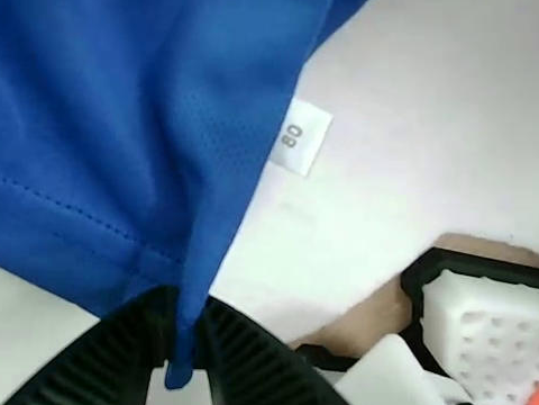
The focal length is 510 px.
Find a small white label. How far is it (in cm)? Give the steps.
Position in the image: (301, 135)
Endpoints: (286, 169), (313, 106)
Span in pixels = √((313 - 286)² + (169 - 106)²) = 69 px
Real span ≈ 1.8 cm
Distance from the camera = focal length × real span / span in pixels = 510 × 1.8 / 69 = 13.3 cm
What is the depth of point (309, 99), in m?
0.132
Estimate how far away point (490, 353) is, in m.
0.171
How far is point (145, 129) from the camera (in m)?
0.123
